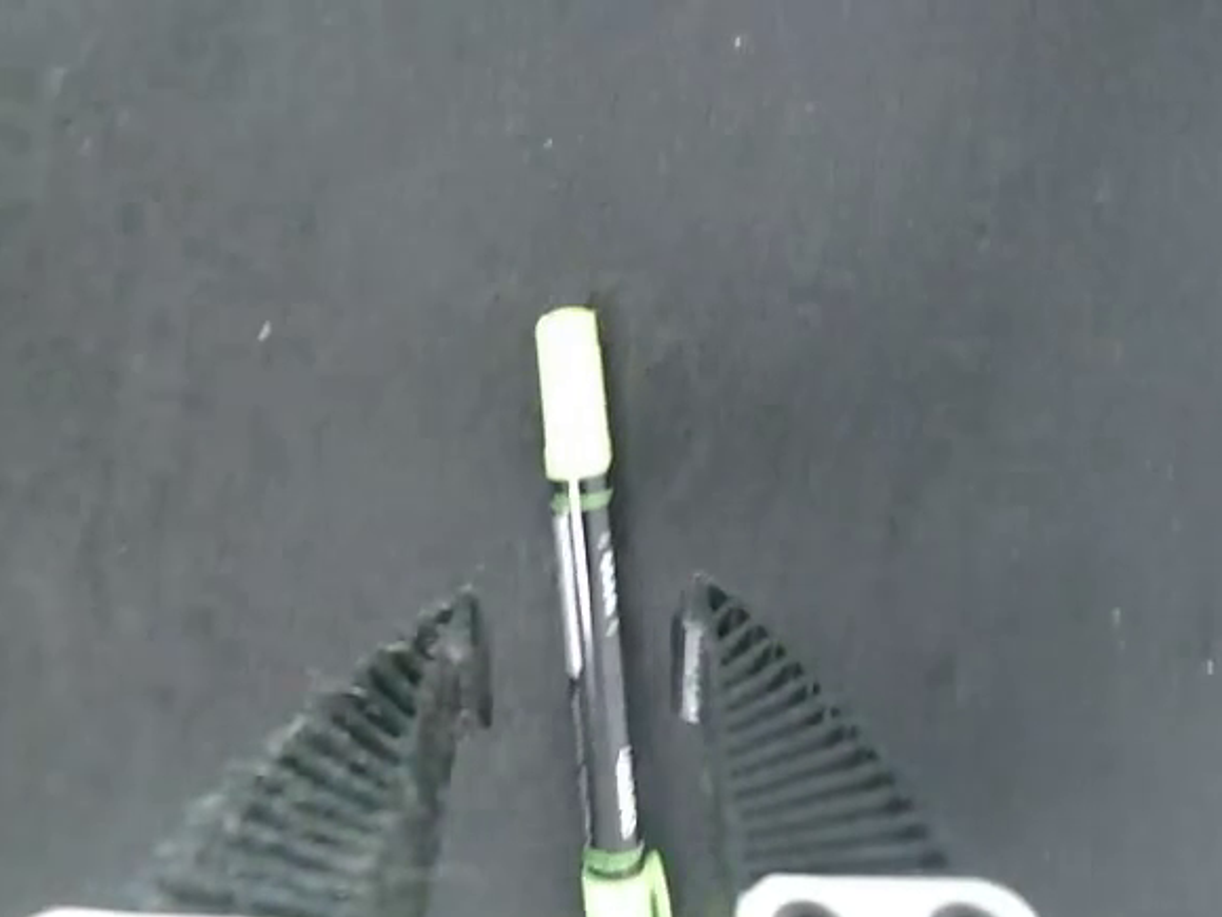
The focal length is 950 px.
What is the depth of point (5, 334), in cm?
15.3
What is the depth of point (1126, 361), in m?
0.179
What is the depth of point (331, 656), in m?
0.170
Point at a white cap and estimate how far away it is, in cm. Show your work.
Pixel: (578, 452)
Edges: (567, 308), (579, 478)
Size in pixels = sqrt((579 - 567)**2 + (478 - 308)**2) = 170 px
Real size ~ 2.8 cm
Distance from the camera = focal length * real size / size in pixels = 950 * 2.8 / 170 = 15.6 cm
